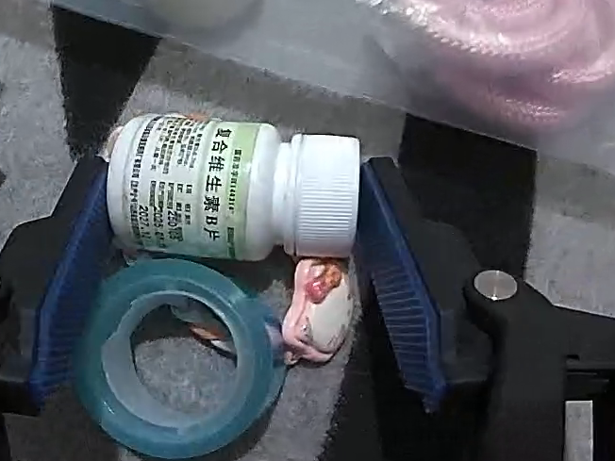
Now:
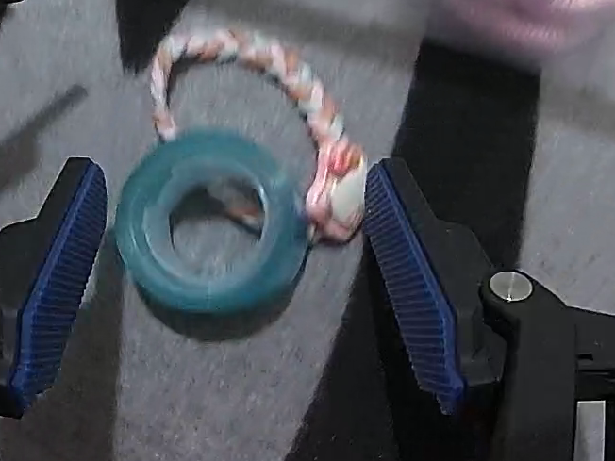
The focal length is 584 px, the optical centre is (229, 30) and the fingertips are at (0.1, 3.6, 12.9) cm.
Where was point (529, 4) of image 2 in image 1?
[527, 80]
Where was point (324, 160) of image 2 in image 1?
[301, 284]
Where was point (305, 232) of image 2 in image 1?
[282, 358]
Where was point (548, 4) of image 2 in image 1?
[548, 81]
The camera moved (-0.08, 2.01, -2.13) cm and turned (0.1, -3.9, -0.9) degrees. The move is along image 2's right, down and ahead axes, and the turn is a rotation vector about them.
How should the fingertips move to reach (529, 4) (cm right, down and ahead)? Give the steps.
In image 1: (527, 80)
Lens distortion: too large to triangulate
Estimated depth ≈ 13.6 cm
Right of the camera ≈ 7.7 cm
Down from the camera ≈ -0.7 cm
Offset = (right, down, depth) − fingertips = (7.7, -0.7, 13.6) − (0.1, 3.6, 12.9) = (7.6, -4.3, 0.7) cm
Is that point where the fingertips would close? no
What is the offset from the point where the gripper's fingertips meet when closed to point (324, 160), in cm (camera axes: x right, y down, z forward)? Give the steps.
In image 1: (301, 284)
Lens distortion: too large to triangulate
Estimated depth ≈ 12.7 cm
Right of the camera = (x − centre x) × depth / focal length = (324 − 229) × 12.7 / 584 = 2.1 cm
Down from the camera = (y − centre y) × depth / focal length = (160 − 30) × 12.7 / 584 = 2.8 cm
Offset = (right, down, depth) − fingertips = (2.1, 2.8, 12.7) − (0.1, 3.6, 12.9) = (2.0, -0.8, -0.2) cm
Is that point where the fingertips would close? maybe
